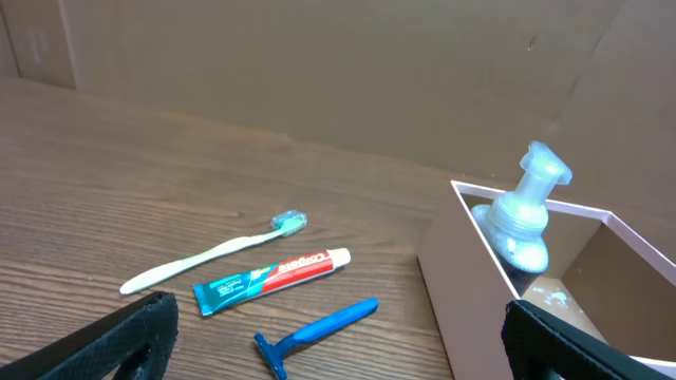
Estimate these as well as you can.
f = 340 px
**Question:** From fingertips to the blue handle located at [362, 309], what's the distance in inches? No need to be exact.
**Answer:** approximately 9 inches

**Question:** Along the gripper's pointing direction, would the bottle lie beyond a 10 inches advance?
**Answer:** no

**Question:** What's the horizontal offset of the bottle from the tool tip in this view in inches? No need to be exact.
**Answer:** right by 5 inches

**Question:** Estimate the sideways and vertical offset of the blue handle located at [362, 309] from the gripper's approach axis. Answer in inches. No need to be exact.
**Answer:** right by 1 inch / down by 6 inches

